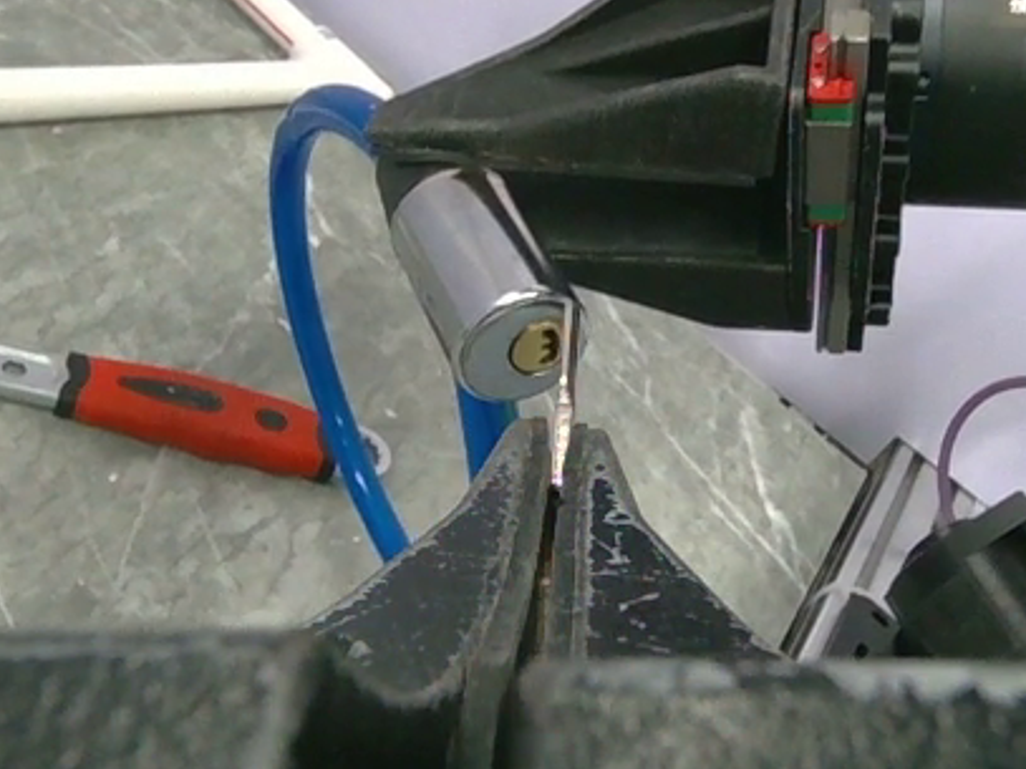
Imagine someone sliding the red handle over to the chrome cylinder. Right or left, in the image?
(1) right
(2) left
1
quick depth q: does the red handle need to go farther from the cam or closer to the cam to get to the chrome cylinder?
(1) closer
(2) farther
1
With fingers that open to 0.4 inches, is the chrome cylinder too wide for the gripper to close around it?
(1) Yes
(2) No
1
